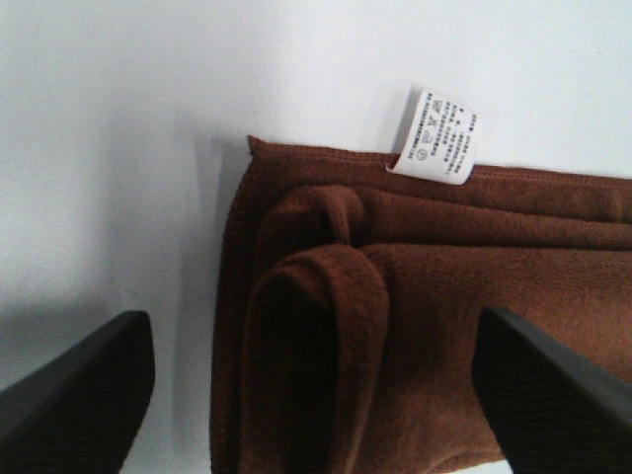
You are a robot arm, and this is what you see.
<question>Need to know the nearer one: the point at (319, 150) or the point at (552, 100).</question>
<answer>Looks like the point at (319, 150).</answer>
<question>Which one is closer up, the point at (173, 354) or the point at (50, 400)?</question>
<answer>It looks like the point at (50, 400) is nearer.</answer>
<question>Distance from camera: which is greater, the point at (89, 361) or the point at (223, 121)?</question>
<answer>Probably the point at (223, 121).</answer>
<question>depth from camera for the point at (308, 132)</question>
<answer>Around 15.9 centimetres.</answer>
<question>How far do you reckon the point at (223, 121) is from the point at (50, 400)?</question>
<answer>About 9.2 centimetres apart.</answer>
